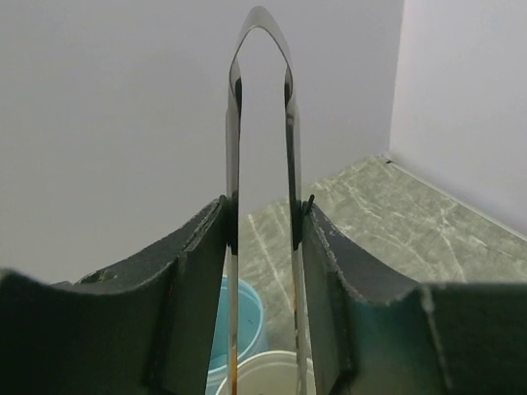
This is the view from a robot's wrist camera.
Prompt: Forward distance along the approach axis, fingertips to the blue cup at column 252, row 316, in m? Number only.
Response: 0.048

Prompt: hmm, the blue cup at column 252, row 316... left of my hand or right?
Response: left

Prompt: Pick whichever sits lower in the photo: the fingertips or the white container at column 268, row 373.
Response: the white container at column 268, row 373

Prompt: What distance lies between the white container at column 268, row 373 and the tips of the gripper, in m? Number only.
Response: 0.258

